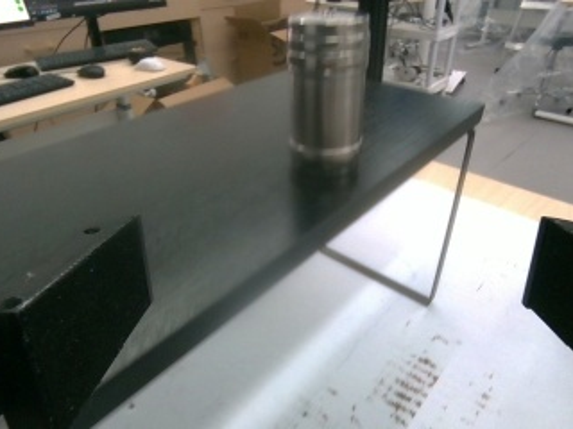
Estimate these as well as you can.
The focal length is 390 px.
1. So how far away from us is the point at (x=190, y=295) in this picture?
Roughly 0.151 m.
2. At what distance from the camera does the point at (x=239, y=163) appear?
Roughly 0.238 m.
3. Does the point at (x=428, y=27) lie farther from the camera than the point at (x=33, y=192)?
Yes.
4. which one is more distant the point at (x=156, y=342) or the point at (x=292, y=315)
The point at (x=292, y=315).
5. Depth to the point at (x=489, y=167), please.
Roughly 2.034 m.
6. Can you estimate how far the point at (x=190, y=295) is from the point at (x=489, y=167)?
Roughly 2.210 m.
